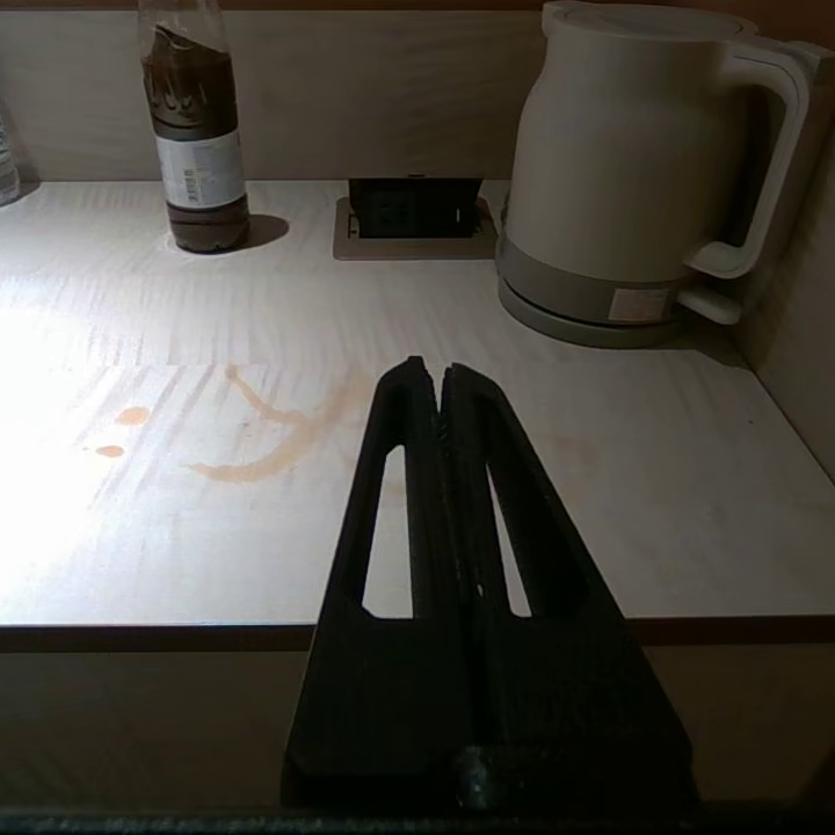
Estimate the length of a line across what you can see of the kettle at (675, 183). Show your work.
Physical span ≈ 16.0 cm
Edges: (516, 150), (779, 205)
Apparent span = √((779 - 516)² + (205 - 150)²) = 269 px
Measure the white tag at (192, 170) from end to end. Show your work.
Physical span ≈ 6.0 cm
Edges: (162, 173), (242, 167)
Apparent span = √((242 - 162)² + (173 - 167)²) = 80 px
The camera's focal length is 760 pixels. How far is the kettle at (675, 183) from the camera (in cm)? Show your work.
Depth = focal length × physical span / apparent span = 760 × 16.0 / 269 = 45.2 cm
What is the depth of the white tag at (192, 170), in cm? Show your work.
Depth = focal length × physical span / apparent span = 760 × 6.0 / 80 = 57.0 cm
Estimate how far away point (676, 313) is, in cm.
49.1
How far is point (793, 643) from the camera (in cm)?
34.1
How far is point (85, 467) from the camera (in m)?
0.406
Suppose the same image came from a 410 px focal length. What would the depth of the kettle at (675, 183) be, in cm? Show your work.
Depth = focal length × physical span / apparent span = 410 × 16.0 / 269 = 24.4 cm
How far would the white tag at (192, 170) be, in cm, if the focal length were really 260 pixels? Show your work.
Depth = focal length × physical span / apparent span = 260 × 6.0 / 80 = 19.5 cm
